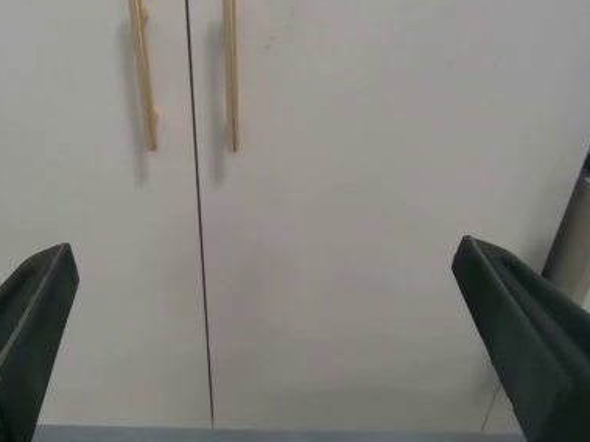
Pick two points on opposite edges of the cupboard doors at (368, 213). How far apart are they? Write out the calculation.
Real span ≈ 37.3 cm
Opposite edges: (203, 213), (562, 213)
Span in pixels = 562 - 203 = 359 px
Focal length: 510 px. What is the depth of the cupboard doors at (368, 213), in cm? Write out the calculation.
Depth = focal length * real span / span in pixels = 510 * 37.3 / 359 = 53.0 cm
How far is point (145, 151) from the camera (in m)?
0.502
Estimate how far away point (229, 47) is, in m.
0.423
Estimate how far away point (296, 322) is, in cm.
61.7
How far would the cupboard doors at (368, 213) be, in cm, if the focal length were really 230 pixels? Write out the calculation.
Depth = focal length * real span / span in pixels = 230 * 37.3 / 359 = 23.9 cm
